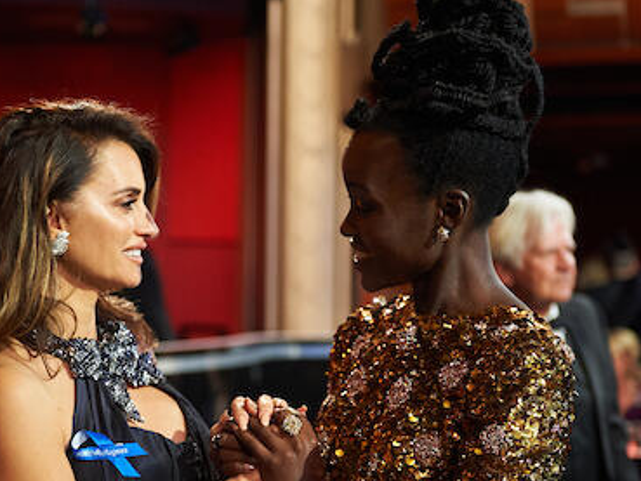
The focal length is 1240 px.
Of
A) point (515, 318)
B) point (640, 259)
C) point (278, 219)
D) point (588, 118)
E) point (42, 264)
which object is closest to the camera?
point (515, 318)

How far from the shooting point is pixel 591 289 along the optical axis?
753cm

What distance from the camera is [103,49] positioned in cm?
984

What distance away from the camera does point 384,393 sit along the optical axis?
4.81 ft

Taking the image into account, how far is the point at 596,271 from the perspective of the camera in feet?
27.7

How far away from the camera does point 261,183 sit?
28.2ft

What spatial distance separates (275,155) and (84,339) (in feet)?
22.1

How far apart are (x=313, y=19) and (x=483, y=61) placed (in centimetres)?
695

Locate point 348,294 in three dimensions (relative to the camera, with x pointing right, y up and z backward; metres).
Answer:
(0.19, -0.36, -8.31)

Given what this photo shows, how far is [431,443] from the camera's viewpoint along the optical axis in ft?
4.58

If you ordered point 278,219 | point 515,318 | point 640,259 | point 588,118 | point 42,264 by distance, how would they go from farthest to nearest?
point 640,259, point 588,118, point 278,219, point 42,264, point 515,318

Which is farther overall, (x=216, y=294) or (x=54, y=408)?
(x=216, y=294)

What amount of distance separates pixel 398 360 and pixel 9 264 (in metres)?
0.54

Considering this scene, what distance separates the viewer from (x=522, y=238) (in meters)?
3.10

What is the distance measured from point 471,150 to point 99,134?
0.59 metres

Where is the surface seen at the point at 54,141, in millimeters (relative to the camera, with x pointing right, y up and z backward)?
(-363, 135, -1684)

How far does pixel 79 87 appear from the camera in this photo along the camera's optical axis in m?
9.71

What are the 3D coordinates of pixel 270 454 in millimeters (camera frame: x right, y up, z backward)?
(-61, -258, -1491)

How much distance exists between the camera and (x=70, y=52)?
9864 mm

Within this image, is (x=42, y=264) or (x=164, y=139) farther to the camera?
(x=164, y=139)

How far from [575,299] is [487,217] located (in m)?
1.84

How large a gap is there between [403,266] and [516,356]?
0.18 meters

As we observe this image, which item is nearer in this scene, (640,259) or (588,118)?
(588,118)
